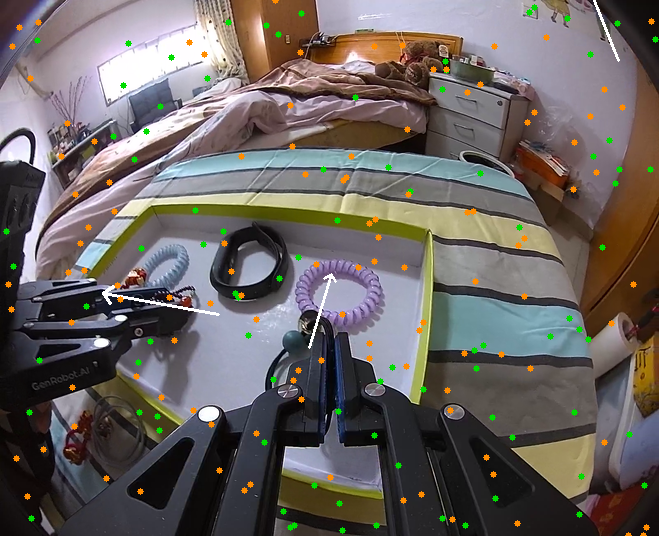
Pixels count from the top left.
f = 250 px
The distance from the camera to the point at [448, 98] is 80.9 cm.
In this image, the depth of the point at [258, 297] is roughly 16.3 cm.
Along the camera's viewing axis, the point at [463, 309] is 14.8 cm out.
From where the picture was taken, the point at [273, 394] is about 7.5 cm away.
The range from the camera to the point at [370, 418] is 6.9 cm.
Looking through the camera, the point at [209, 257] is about 19.8 cm away.
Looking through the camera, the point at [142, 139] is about 95.0 cm away.
